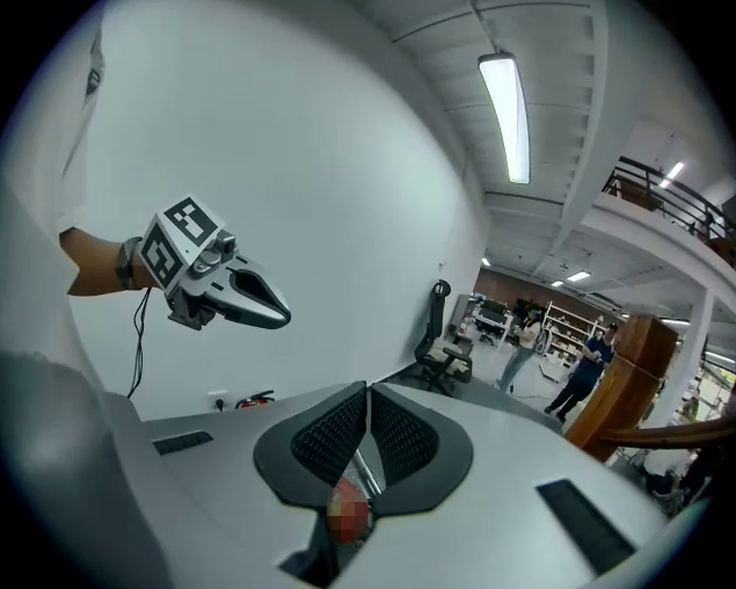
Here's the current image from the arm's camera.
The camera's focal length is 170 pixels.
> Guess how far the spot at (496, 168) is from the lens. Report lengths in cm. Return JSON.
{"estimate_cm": 144.7}
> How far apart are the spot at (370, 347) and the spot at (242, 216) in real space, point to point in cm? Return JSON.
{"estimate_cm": 112.0}
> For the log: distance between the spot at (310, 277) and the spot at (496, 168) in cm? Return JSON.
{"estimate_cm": 227.5}
